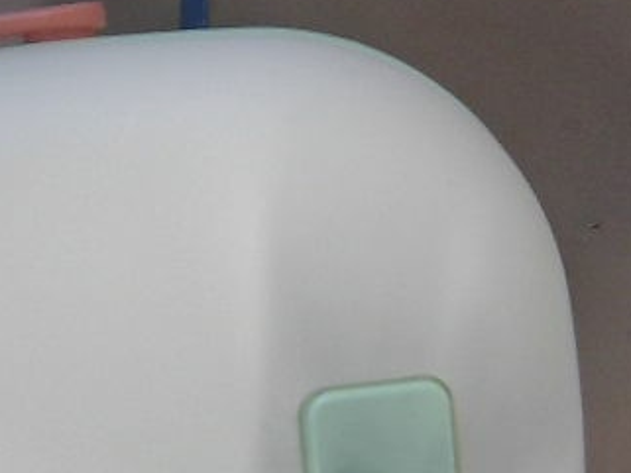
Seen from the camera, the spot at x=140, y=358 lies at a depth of 6.0 in.
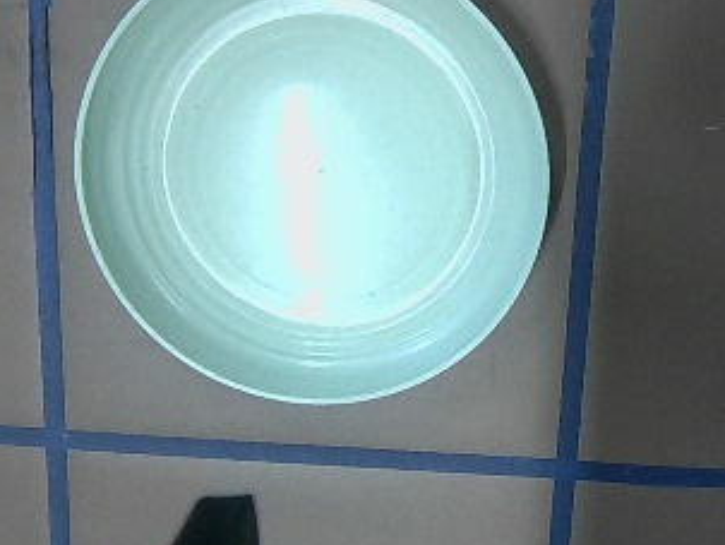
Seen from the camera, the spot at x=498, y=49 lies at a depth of 18.4 in.
